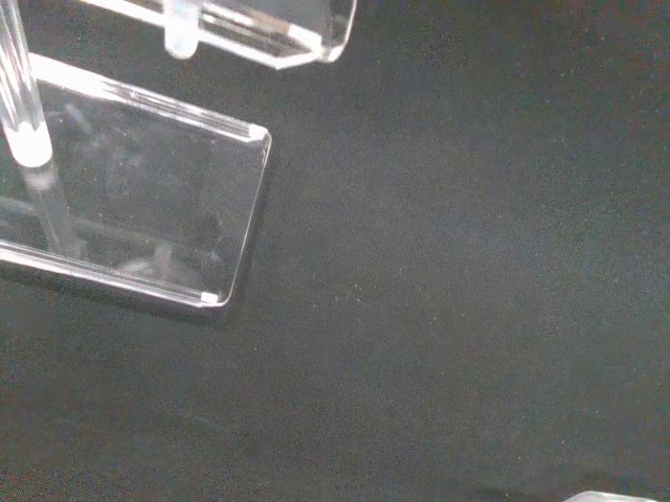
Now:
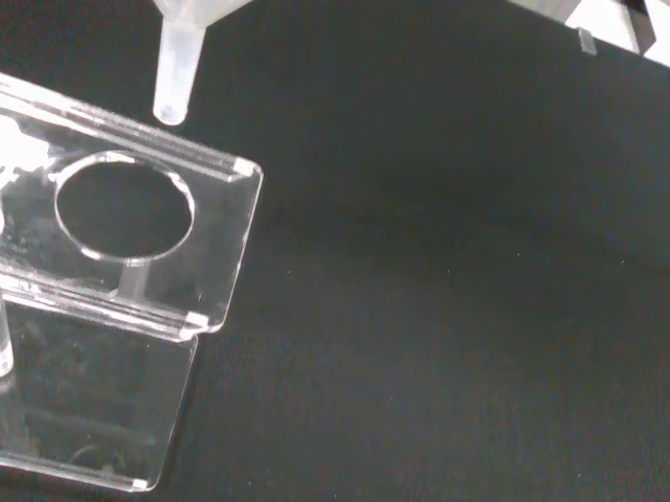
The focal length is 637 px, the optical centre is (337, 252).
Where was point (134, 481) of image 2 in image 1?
[202, 295]
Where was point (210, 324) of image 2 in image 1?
[326, 45]
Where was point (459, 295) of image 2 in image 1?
[585, 101]
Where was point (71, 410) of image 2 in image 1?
[126, 212]
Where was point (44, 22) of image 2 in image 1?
out of view
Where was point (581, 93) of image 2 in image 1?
out of view
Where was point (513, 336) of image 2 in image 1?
[648, 153]
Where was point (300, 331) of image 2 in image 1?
[393, 135]
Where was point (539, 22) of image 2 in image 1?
out of view
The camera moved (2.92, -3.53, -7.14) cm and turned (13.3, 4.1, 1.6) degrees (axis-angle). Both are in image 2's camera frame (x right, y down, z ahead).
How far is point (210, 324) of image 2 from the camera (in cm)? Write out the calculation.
Match in image 1: (326, 45)
Lens distortion: small
Without the rotation = (326, 45) rotated by (-13.3, -4.1, -1.6) degrees = (278, 200)
Disparity in y = 200 - 324 = -124 px
Pixels from centre = 200 - 252 = -52 px
Depth = (focal length · move down - pixels from centre · move ahead) / disparity = (637 · (-3.53) - (-52) · (-7.14)) / (-124) = (-2248.61 - 371.28) / (-124) = -2619.89 / (-124) = 21.1 cm
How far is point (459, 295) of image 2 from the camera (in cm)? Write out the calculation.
Match in image 1: (585, 101)
Lens distortion: small
Without the rotation = (585, 101) rotated by (-13.3, -4.1, -1.6) degrees = (526, 248)
Disparity in x = 526 - 459 = 67 px
Pixels from centre = 526 - 337 = 189 px
Depth = (focal length · move right - pixels from centre · move ahead) / disparity = (637 · 2.92 - 189 · (-7.14)) / 67 = (1860.04 - (-1349.46)) / 67 = 3209.5 / 67 = 47.9 cm
